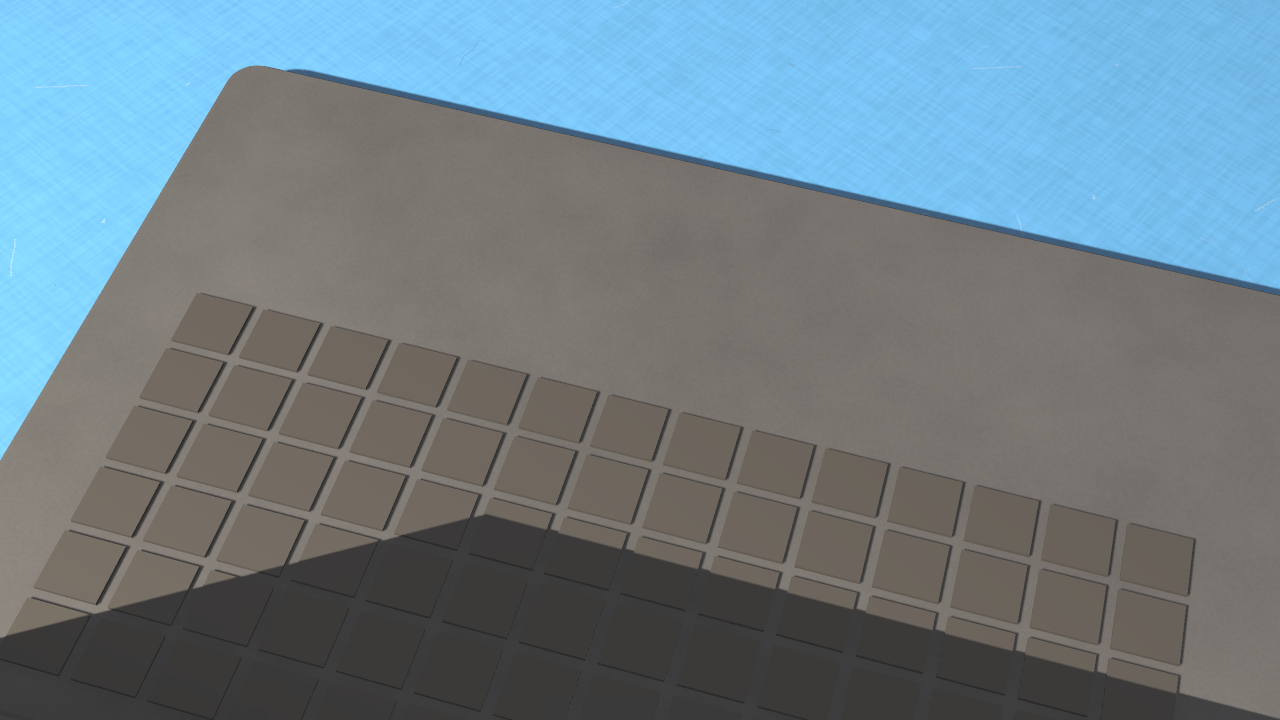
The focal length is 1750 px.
the point at (904,659) z distance from camera:
40.5 centimeters
farther from lens, the point at (255,688) or the point at (917,158):
the point at (917,158)
lens-to-point at (838,354) distance:
45.8 centimeters
the point at (699,226) camera range:
48.3 centimeters
range to the point at (490,428):
44.2 centimeters
